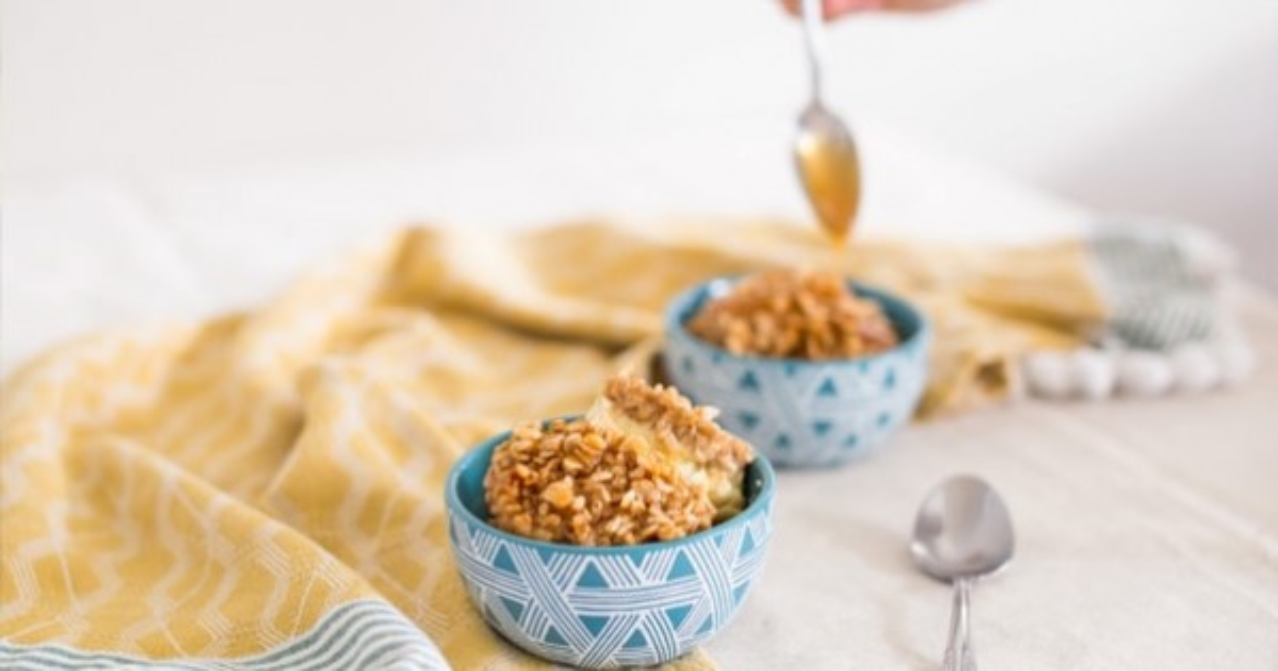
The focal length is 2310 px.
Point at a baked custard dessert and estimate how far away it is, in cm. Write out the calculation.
Position in the image: (618, 471)
Endpoints: (484, 488), (752, 454)
Size in the image = √((752 - 484)² + (488 - 454)²) = 270 px
True size ≈ 9.4 cm
Distance from the camera = focal length · true size / size in the image = 2310 · 9.4 / 270 = 80.4 cm
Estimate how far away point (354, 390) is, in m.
0.96
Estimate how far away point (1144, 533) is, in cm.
91.2
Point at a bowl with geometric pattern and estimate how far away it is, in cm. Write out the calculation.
Position in the image: (801, 386)
Endpoints: (665, 369), (921, 397)
Size in the image = √((921 - 665)² + (397 - 369)²) = 258 px
True size ≈ 10.6 cm
Distance from the camera = focal length · true size / size in the image = 2310 · 10.6 / 258 = 94.9 cm
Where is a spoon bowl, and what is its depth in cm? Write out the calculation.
Position in the image: (961, 531)
Endpoints: (931, 576), (991, 488)
Size in the image = √((991 - 931)² + (576 - 488)²) = 107 px
True size ≈ 4.1 cm
Distance from the camera = focal length · true size / size in the image = 2310 · 4.1 / 107 = 88.5 cm
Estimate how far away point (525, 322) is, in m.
1.09
